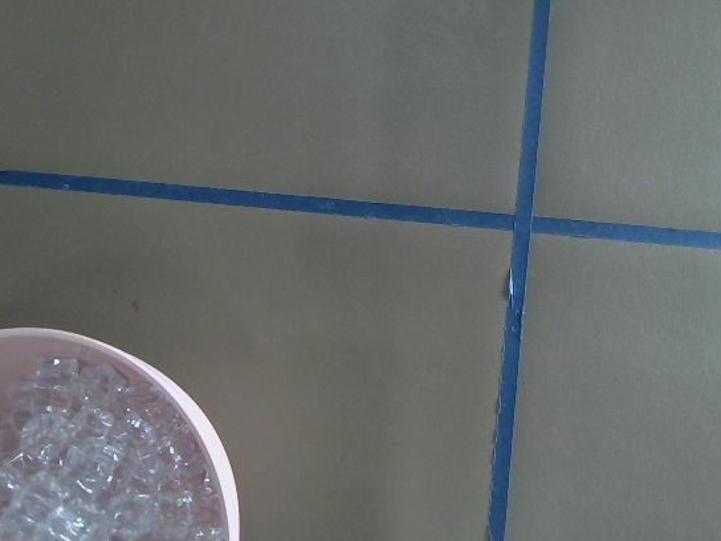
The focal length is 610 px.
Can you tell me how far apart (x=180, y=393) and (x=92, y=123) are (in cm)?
20.3

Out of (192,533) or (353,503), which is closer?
(192,533)

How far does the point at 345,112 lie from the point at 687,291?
23.7cm

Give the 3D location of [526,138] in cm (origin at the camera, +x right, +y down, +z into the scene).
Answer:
(10.4, -8.2, 38.1)

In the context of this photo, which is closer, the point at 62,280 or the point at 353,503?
the point at 353,503

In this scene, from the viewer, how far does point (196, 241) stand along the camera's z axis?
39.2 centimetres

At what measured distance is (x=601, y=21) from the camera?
38.5 centimetres

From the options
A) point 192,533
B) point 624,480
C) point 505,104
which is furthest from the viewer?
point 505,104

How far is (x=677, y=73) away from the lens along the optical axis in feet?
1.238

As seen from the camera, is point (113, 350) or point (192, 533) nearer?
point (113, 350)

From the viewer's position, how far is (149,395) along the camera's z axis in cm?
34.0

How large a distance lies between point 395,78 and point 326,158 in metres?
0.068

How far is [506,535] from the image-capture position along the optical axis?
35.6 cm

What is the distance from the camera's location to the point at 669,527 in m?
0.349

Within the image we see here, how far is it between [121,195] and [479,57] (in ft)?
0.806

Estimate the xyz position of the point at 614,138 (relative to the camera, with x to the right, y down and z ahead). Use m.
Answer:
(0.157, -0.082, 0.376)

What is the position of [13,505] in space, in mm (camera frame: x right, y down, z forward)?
(-186, 127, 334)

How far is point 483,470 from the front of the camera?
36.1 centimetres

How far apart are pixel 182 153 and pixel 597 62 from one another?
0.270 meters

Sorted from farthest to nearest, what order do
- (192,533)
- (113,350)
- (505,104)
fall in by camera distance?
(505,104)
(192,533)
(113,350)

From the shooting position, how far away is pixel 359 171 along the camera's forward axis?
38.8cm

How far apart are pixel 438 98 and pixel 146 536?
0.305 metres

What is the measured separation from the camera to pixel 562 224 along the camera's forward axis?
0.373m
